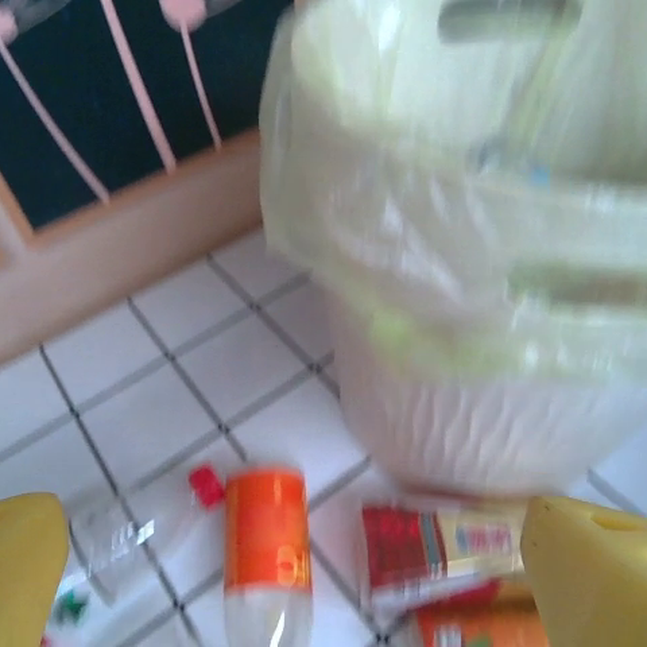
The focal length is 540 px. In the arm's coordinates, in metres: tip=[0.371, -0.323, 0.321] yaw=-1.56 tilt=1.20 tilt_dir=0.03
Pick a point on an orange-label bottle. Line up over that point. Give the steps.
Orange-label bottle: at (266, 539)
Where the gripper would land: below the picture
Error right in the picture: about -0.033 m
Error up in the picture: about 0.089 m
Picture right, in the arm's axes = (cos(yaw), sin(yaw)) = (cos(-1.56), sin(-1.56)) = (0.011, -1.000)
Picture up, in the arm's axes = (-sin(yaw), cos(yaw)) = (1.000, 0.011)
Move = error right * picture right + error up * picture up = -0.033 * (0.011, -1.000) + 0.089 * (1.000, 0.011) = (0.089, 0.034) m
Target = tip + move = (0.371, -0.323) + (0.089, 0.034) = (0.460, -0.289) m
Distance to move = sqrt(0.089^2 + 0.034^2) = 0.095 m
Already lined up (within 0.02 m)? 0.095 >= 0.02, so no
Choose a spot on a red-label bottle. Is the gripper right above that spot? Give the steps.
Red-label bottle: at (437, 539)
Where the gripper would land: below the picture
Error right in the picture: about 0.073 m
Error up in the picture: about 0.083 m
Picture right, in the arm's axes = (cos(yaw), sin(yaw)) = (cos(-1.56), sin(-1.56)) = (0.011, -1.000)
Picture up, in the arm's axes = (-sin(yaw), cos(yaw)) = (1.000, 0.011)
Move = error right * picture right + error up * picture up = 0.073 * (0.011, -1.000) + 0.083 * (1.000, 0.011) = (0.084, -0.072) m
Target = tip + move = (0.371, -0.323) + (0.084, -0.072) = (0.455, -0.395) m
Distance to move = sqrt(0.084^2 + (-0.072)^2) = 0.111 m
Lined up (within 0.02 m)? 0.111 >= 0.02, so no
